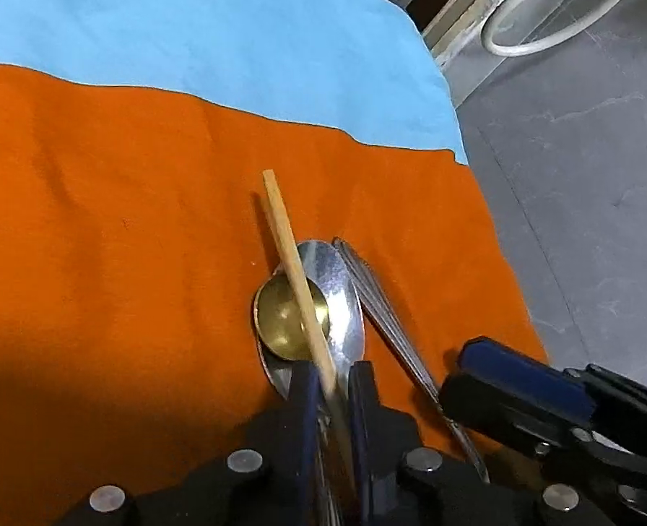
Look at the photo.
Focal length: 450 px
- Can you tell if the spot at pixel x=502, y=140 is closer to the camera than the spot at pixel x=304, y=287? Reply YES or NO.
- NO
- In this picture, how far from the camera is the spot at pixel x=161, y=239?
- Around 13cm
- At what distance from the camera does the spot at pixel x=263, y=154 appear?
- Around 17cm
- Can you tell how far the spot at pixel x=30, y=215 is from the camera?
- Around 11cm
